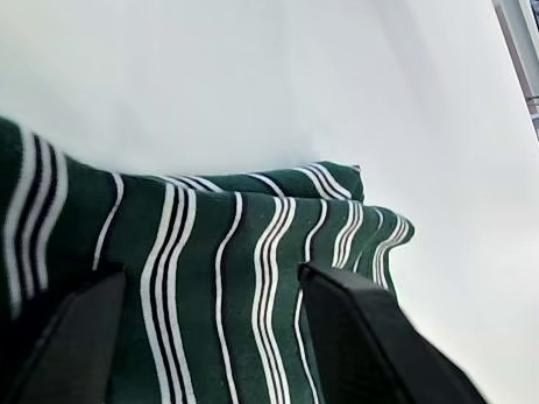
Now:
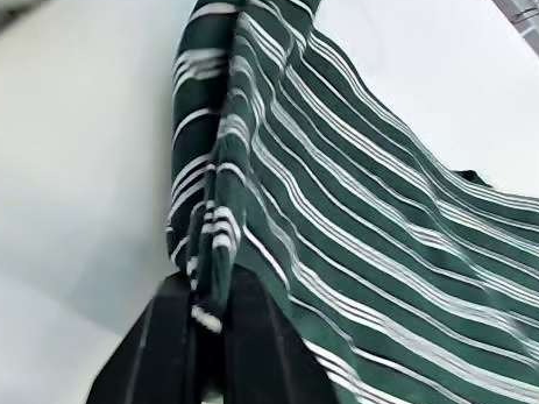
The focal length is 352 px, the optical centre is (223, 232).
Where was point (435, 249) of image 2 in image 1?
hidden
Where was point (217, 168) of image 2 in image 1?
moved
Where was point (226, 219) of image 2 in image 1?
moved
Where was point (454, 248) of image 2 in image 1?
hidden
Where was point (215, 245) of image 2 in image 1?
moved
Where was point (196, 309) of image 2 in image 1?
moved
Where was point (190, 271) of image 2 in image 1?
on the gripper
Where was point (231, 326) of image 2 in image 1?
on the gripper
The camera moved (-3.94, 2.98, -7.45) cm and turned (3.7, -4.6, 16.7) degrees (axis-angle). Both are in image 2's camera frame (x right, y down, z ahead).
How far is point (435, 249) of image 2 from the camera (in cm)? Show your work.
Match in image 1: hidden, so can't triangulate
Estimated depth ≈ 23.1 cm
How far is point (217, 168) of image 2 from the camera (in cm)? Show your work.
Match in image 1: it moved, so can't triangulate
Estimated depth ≈ 10.3 cm
